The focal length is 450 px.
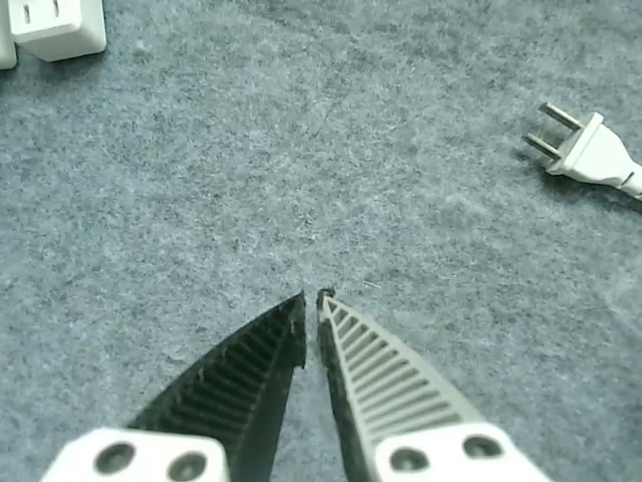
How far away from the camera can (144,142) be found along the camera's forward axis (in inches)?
7.30

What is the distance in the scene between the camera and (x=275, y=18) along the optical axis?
0.597 ft

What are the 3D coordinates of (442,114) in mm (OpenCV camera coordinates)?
(47, -49, 175)

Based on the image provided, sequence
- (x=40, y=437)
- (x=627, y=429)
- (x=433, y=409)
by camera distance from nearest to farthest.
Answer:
1. (x=433, y=409)
2. (x=627, y=429)
3. (x=40, y=437)

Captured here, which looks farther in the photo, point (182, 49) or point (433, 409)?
point (182, 49)

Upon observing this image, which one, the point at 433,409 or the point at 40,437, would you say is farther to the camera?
the point at 40,437

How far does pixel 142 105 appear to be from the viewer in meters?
0.19

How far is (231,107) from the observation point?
0.18 metres

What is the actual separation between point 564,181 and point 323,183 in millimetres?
90

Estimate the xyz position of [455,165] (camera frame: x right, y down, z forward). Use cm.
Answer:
(5.2, -2.9, 17.4)

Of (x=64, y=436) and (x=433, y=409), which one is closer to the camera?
(x=433, y=409)

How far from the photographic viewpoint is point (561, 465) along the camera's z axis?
0.551 feet

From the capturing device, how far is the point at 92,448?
7.3 centimetres

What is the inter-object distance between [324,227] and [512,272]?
73 mm

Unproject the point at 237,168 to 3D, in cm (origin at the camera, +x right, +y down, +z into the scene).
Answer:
(-3.4, -2.9, 18.1)

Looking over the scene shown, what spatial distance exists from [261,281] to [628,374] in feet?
0.46

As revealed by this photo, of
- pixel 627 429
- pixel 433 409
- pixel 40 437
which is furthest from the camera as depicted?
pixel 40 437

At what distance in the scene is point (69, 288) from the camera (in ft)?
0.61

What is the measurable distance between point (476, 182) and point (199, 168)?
10.9 cm

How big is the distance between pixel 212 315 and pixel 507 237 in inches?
4.66

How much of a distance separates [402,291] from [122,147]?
12.7cm

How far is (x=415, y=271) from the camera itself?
17.4 centimetres

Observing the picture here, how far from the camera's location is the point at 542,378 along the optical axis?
0.556 ft
